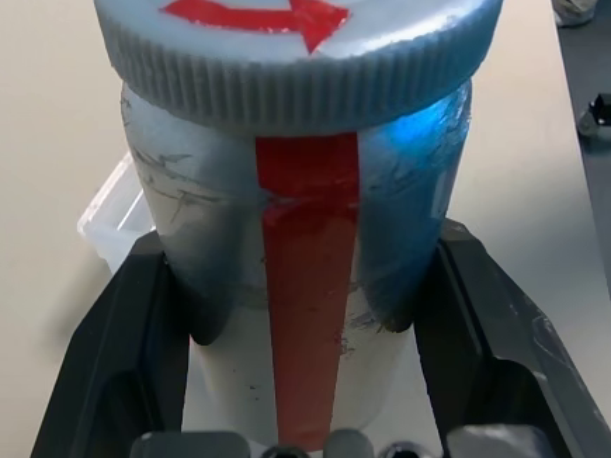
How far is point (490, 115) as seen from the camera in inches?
14.56

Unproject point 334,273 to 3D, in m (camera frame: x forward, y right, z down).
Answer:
(0.083, 0.004, 0.007)

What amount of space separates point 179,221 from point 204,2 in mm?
32

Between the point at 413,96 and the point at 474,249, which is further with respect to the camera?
the point at 474,249

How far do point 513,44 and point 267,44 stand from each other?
0.420 metres

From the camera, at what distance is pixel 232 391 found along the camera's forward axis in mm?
114

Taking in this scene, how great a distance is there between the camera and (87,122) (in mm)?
347

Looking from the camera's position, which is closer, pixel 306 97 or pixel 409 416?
pixel 306 97

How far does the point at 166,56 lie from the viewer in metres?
0.060

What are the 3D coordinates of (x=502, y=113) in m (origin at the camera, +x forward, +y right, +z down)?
(0.373, 0.128, -0.076)

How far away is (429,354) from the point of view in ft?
0.338

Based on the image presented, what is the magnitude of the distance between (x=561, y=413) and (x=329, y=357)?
3.8 cm

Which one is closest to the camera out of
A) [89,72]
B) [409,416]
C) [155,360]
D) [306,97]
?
[306,97]

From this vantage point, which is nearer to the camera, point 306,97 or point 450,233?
point 306,97

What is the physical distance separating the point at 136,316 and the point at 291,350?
27mm

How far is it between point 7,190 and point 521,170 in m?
0.300

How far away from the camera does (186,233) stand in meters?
0.083

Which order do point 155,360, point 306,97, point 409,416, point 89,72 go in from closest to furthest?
point 306,97, point 155,360, point 409,416, point 89,72

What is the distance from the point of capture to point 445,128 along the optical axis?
75 mm

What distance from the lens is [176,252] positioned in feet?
0.295

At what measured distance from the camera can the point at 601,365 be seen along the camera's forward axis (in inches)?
9.78

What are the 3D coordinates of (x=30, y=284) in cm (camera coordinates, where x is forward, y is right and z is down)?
(26.0, -13.4, 2.7)

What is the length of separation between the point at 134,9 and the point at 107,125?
306 millimetres
